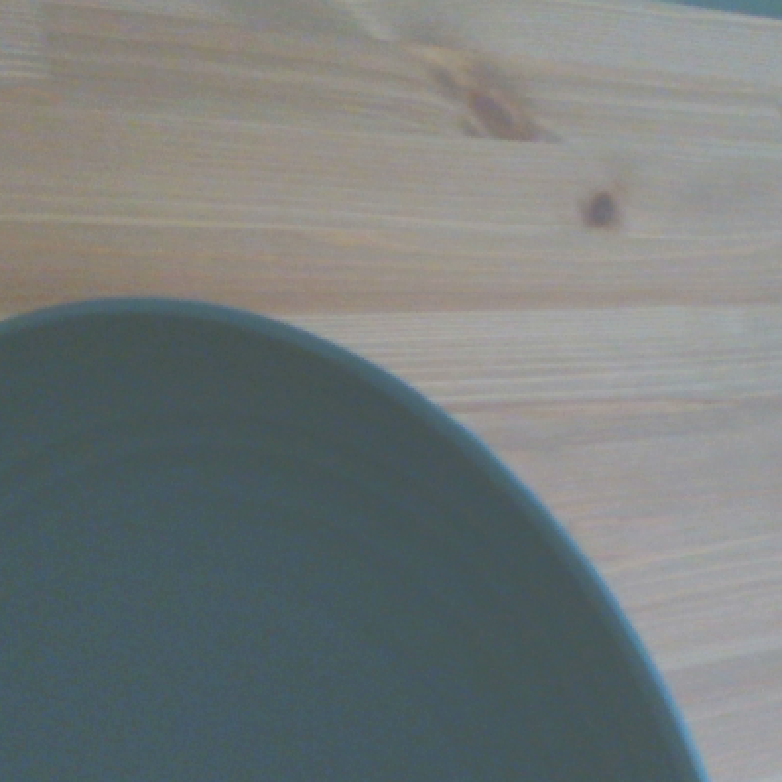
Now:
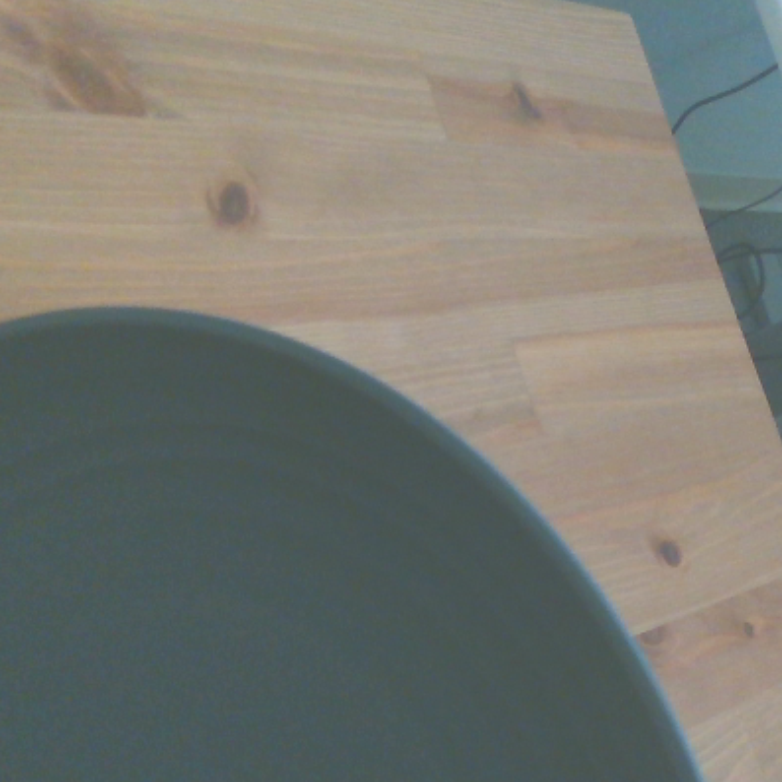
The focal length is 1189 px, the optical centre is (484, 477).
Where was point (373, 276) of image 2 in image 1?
[718, 271]
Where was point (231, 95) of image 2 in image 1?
[604, 123]
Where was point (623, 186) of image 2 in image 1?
out of view
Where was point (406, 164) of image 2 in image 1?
[754, 178]
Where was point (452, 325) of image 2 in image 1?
out of view
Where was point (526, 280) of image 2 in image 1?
out of view
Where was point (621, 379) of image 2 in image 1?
out of view
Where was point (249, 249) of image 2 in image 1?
[612, 245]
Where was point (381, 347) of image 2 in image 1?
[722, 330]
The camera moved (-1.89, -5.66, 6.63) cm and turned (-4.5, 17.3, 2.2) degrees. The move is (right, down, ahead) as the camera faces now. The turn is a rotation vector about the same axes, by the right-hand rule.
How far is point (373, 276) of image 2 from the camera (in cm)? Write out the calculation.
Match in image 1: (718, 271)
Lens distortion: small
Corrected for the turn = (718, 271) rotated by (4.5, -17.3, -2.2) degrees = (346, 174)
Parallax in y = 174 − 276 = -102 px
Pixels from centre = 174 − 477 = -303 px
Depth = (focal length × move down − pixels from centre × move ahead) / parallax = (1189 × (-5.66) − (-303) × 6.63) / (-102) = (-6729.74 − (-2008.89)) / (-102) = -4720.85 / (-102) = 46.3 cm
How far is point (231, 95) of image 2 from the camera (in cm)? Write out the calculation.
Match in image 1: (604, 123)
Lens distortion: small
Corrected for the turn = (604, 123) rotated by (4.5, -17.3, -2.2) degrees = (223, 13)
Parallax in y = 13 − 95 = -82 px
Pixels from centre = 13 − 477 = -464 px
Depth = (focal length × move down − pixels from centre × move ahead) / parallax = (1189 × (-5.66) − (-464) × 6.63) / (-82) = (-6729.74 − (-3076.32)) / (-82) = -3653.42 / (-82) = 44.6 cm
